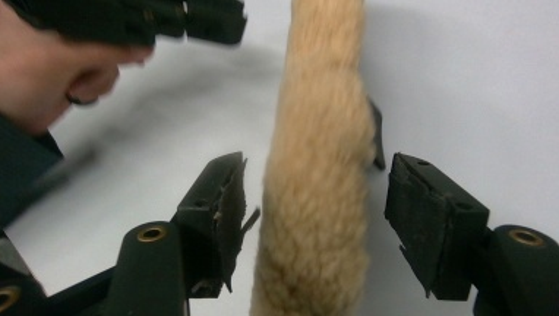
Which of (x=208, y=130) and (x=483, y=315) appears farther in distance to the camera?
(x=208, y=130)

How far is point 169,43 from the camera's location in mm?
374

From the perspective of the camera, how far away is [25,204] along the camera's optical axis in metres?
0.286

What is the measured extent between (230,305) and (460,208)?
165 mm

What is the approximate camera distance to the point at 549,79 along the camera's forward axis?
228mm

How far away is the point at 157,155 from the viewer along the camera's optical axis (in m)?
0.279

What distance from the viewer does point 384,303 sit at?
0.576ft

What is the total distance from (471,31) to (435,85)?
0.232 ft

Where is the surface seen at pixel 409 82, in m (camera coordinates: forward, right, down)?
(0.257, 0.105, -0.061)

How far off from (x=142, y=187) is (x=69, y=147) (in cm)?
11.2

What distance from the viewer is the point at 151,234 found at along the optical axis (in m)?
0.070

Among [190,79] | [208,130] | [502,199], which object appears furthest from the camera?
[190,79]

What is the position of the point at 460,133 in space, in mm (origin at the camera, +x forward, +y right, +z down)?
(221, 127, -17)

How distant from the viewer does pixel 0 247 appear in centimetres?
26.6

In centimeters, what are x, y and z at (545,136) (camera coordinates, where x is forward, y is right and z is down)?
(20.6, 17.5, -1.4)

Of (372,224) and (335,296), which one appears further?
(372,224)

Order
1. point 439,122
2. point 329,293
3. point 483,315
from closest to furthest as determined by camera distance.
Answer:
1. point 483,315
2. point 329,293
3. point 439,122

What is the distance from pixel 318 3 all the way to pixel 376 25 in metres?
0.205

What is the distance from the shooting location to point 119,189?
269 mm

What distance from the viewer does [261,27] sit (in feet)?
1.142

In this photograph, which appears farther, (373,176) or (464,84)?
(464,84)

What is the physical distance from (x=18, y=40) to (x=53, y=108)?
0.050m

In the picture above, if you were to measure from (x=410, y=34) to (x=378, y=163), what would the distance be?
14.4cm
